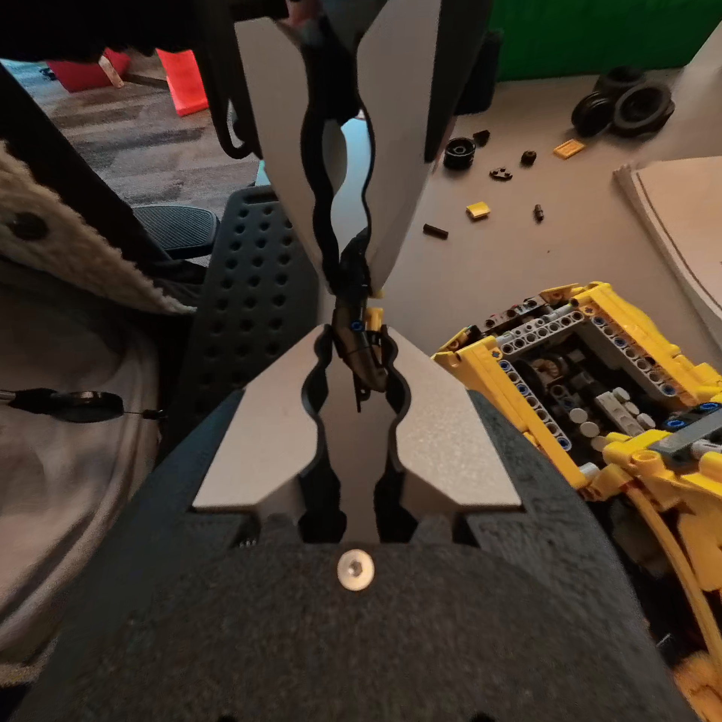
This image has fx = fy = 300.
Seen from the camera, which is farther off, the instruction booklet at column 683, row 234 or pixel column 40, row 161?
the instruction booklet at column 683, row 234
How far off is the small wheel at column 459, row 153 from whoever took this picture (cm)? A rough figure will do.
approx. 31 cm
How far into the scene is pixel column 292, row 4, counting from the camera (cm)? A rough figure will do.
approx. 11 cm
